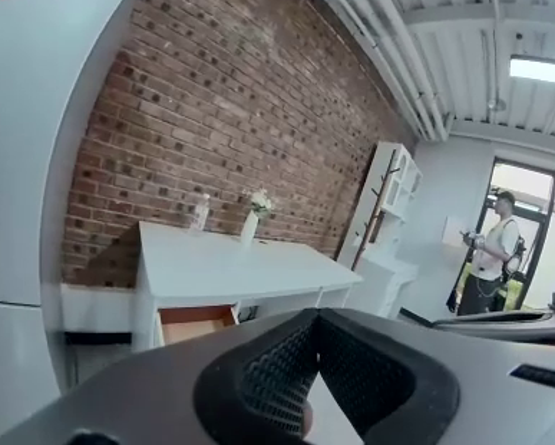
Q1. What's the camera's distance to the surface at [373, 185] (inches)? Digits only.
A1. 75.6

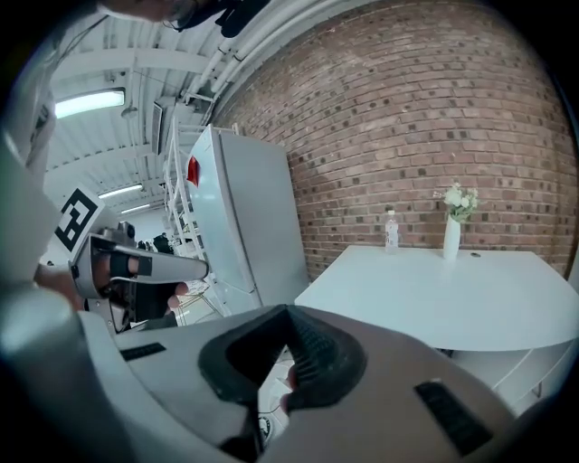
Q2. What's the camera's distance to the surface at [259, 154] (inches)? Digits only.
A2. 26.9

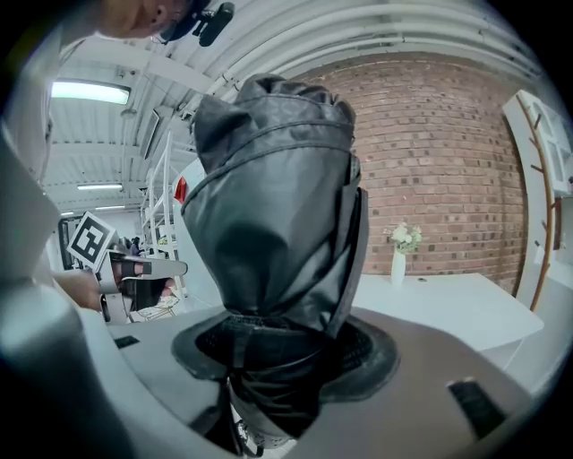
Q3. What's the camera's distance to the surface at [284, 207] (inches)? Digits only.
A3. 2.4

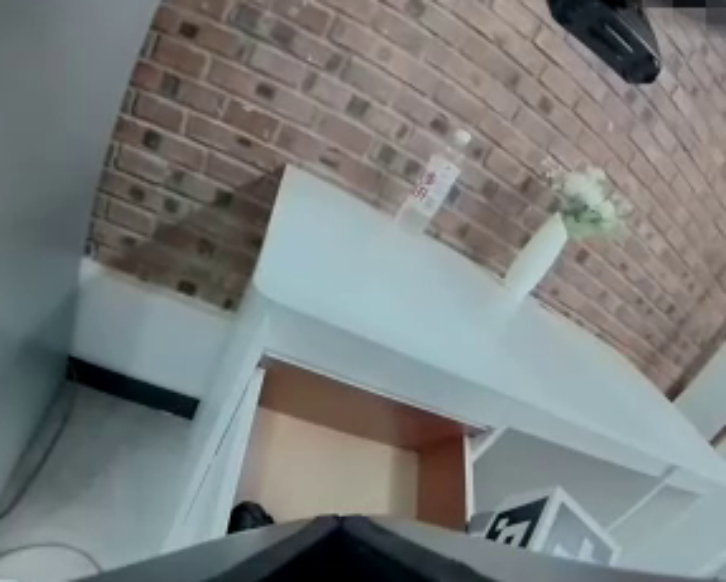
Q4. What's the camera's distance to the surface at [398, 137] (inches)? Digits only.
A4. 30.6

